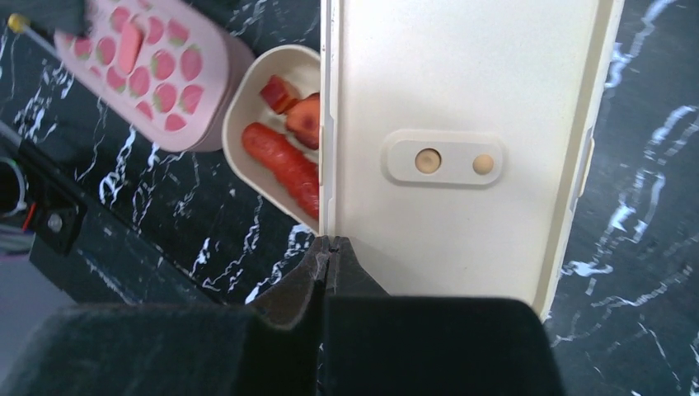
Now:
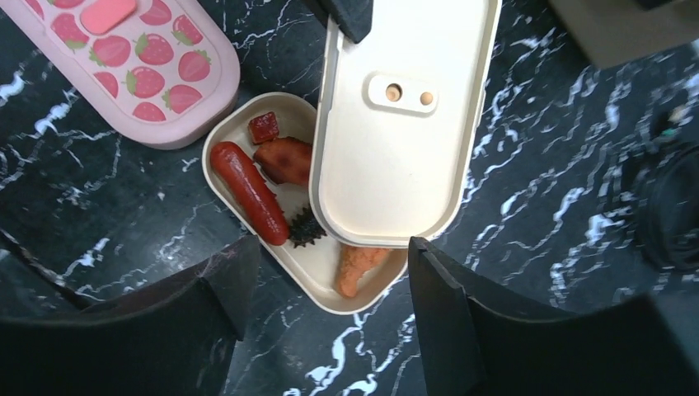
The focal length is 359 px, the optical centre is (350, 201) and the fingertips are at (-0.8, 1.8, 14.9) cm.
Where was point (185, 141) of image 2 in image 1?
[217, 136]
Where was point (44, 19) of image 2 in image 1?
[102, 79]
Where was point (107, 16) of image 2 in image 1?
[130, 54]
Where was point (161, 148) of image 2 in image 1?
[207, 150]
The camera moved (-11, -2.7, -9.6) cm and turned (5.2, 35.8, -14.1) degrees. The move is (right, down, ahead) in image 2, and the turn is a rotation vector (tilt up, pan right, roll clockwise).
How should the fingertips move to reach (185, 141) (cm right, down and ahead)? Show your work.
In image 1: (217, 136)
Lens distortion: small
Corrected for the turn = (217, 136) rotated by (-5.2, -35.8, 14.1) degrees = (-133, 52)
Shift in x = -133 − 185 = -318 px
Pixels from centre = -133 − 350 = -483 px
Depth = (focal length × move right − pixels from centre × move ahead) ÷ shift = (359 × (-11) − (-483) × (-9.6)) ÷ (-318) = (-3949 − 4636.8) ÷ (-318) = -8585.8 ÷ (-318) = 27.0 cm
Right of the camera = (x − centre x) × depth ÷ focal length = (185 − 350) × 27.0 ÷ 359 = -12.4 cm
Down from the camera = (y − centre y) × depth ÷ focal length = (141 − 201) × 27.0 ÷ 359 = -4.5 cm
Offset = (right, down, depth) − fingertips = (-12.4, -4.5, 27.0) − (-0.8, 1.8, 14.9) = (-11.6, -6.3, 12.1) cm
Between the fingers? no
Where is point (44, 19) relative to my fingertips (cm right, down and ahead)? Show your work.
In image 1: (102, 79)
Lens distortion: small
Corrected for the turn = (102, 79) rotated by (-5.2, -35.8, 14.1) degrees = (-461, -177)
Shift in x = -461 − 44 = -505 px
Pixels from centre = -461 − 350 = -811 px
Depth = (focal length × move right − pixels from centre × move ahead) ÷ shift = (359 × (-11) − (-811) × (-9.6)) ÷ (-505) = (-3949 − 7785.6) ÷ (-505) = -11734.6 ÷ (-505) = 23.2 cm
Right of the camera ≈ -20.1 cm
Down from the camera ≈ -11.9 cm
Offset = (right, down, depth) − fingertips = (-20.1, -11.9, 23.2) − (-0.8, 1.8, 14.9) = (-19.3, -13.7, 8.3) cm
Between the fingers? no
